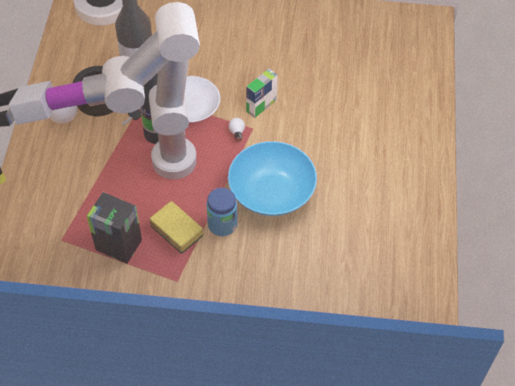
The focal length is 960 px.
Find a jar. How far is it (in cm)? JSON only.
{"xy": [222, 211], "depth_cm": 188.1}
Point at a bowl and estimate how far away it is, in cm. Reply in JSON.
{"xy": [272, 178], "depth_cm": 203.8}
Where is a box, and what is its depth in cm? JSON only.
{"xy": [114, 227], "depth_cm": 181.5}
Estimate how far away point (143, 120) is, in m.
2.04
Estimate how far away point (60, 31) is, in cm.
227.0
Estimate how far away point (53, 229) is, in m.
1.97
